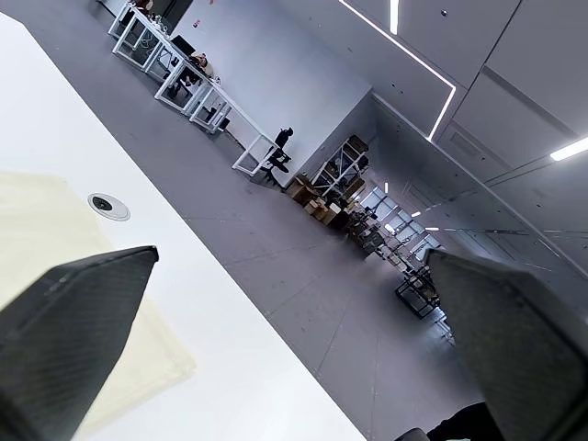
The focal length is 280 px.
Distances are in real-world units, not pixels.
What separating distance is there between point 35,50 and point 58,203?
1.875ft

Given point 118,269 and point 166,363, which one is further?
point 166,363

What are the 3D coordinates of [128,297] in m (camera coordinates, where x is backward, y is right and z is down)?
(-0.080, -0.047, 0.017)

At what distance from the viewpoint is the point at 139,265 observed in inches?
3.37

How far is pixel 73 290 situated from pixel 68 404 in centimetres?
2.3

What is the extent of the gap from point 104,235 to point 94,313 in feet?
1.23

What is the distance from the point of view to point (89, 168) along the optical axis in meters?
0.46

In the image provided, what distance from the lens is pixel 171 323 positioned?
348mm

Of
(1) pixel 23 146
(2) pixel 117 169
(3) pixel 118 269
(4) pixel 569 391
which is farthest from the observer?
(2) pixel 117 169

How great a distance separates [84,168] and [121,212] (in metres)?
0.10

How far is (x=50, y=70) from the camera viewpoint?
622 mm

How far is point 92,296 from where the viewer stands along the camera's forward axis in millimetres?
63

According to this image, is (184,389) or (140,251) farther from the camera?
(184,389)

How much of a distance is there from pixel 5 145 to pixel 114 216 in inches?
6.16

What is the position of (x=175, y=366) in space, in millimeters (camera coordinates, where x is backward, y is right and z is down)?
(-308, -129, 143)

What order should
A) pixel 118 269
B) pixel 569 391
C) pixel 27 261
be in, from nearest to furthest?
pixel 569 391 → pixel 118 269 → pixel 27 261

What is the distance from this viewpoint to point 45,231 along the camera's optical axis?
31.5 cm

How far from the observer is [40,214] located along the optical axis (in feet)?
1.07

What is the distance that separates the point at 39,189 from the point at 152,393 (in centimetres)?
29.3

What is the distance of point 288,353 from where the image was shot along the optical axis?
1.565ft

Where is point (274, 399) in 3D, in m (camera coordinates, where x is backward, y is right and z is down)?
(-0.376, -0.025, 0.220)

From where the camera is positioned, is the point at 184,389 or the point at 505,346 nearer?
the point at 505,346

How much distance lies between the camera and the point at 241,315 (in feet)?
1.50
